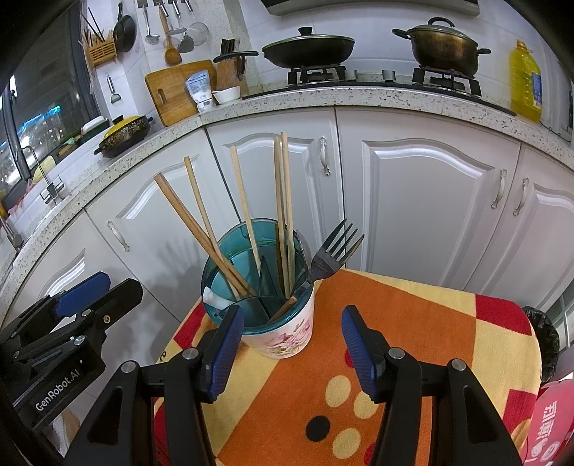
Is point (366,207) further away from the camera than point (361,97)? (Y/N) Y
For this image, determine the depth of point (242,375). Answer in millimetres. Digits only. 263
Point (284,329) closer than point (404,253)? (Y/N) Y
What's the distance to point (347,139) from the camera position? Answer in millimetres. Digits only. 460
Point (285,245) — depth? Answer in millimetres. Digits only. 241
